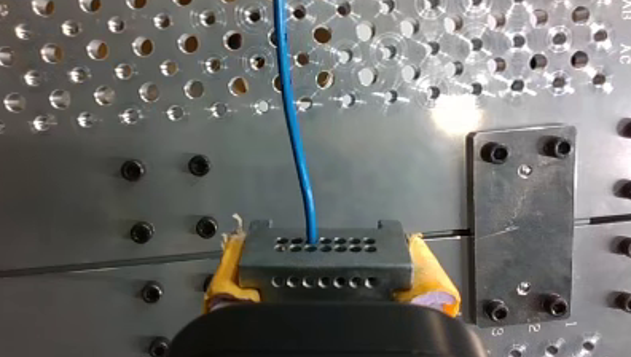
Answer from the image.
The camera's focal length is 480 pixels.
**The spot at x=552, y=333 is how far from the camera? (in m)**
0.252 metres

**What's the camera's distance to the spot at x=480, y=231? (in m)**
0.235 metres

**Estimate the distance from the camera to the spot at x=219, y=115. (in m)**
0.224 metres

